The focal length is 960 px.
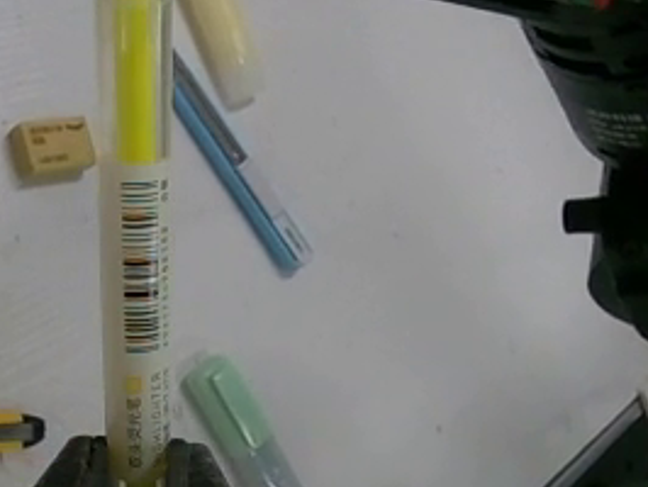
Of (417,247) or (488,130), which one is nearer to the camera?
(417,247)

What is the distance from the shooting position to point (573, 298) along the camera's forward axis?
26.33 inches

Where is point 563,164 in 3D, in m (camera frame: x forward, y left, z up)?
(0.697, -0.162, 0.052)

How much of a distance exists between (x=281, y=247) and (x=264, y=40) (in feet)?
0.375

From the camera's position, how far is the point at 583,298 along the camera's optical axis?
67.6 centimetres

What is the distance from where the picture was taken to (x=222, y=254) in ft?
1.531

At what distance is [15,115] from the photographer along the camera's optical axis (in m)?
0.405

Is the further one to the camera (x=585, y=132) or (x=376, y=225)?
(x=376, y=225)

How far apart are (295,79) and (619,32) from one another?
32.4cm

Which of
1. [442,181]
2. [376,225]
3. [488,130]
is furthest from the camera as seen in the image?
[488,130]

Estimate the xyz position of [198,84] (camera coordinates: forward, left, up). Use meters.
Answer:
(0.476, 0.063, 0.078)

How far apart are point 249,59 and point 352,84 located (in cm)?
8.5

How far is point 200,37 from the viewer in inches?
19.11

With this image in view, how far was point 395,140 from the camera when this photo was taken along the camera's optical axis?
577 mm

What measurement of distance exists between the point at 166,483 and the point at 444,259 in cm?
47.4

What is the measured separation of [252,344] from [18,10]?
18.8 cm

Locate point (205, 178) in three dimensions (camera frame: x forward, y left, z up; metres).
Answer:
(0.470, 0.059, 0.031)

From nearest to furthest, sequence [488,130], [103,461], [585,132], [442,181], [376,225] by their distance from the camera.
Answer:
[103,461] < [585,132] < [376,225] < [442,181] < [488,130]

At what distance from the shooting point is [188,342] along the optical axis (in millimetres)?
440

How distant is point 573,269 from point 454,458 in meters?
0.189

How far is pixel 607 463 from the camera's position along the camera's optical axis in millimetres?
641

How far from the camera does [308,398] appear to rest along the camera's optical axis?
0.483m

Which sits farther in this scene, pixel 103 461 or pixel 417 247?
pixel 417 247
